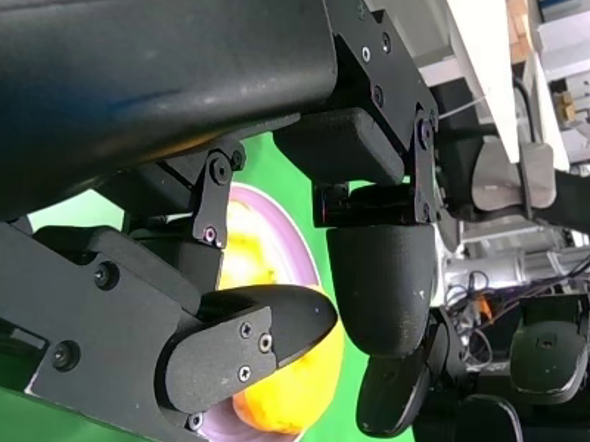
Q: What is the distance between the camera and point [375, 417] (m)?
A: 0.259m.
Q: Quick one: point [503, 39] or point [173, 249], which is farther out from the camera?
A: Point [503, 39].
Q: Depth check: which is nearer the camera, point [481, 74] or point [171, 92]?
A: Point [171, 92].
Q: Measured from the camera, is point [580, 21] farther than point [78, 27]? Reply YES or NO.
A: YES.
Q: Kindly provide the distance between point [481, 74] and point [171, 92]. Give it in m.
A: 1.278m.
